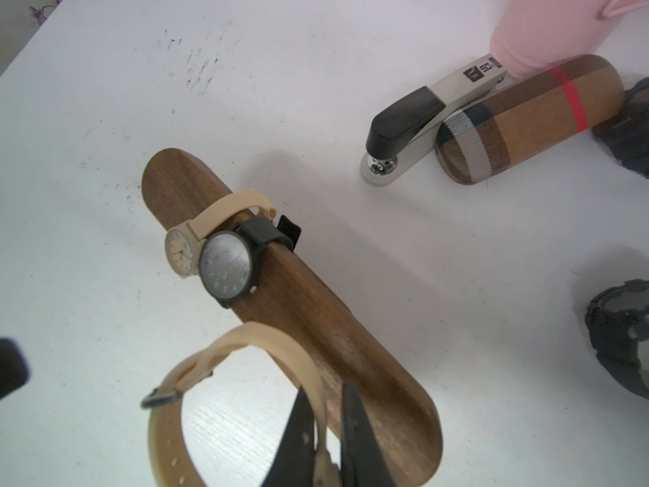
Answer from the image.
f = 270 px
Between the surface at column 278, row 243 and the stand at column 334, row 337, the greater distance from the camera belongs to the surface at column 278, row 243.
Between the surface at column 514, row 71 and the surface at column 271, row 415, the greater distance from the camera belongs to the surface at column 514, row 71.
Between the surface at column 282, row 44 and the surface at column 536, row 54, the greater distance from the camera belongs to the surface at column 282, row 44.
From where the picture was taken, the surface at column 401, row 162 is about 0.259 m away.
From the viewpoint of this photo, the surface at column 641, row 429 is 0.195 m away.
The 3D distance between the stand at column 334, row 337 and the surface at column 514, row 71 comes to 0.300 m.
Between the surface at column 536, row 54 and the surface at column 641, row 429, the distance is 0.292 m.
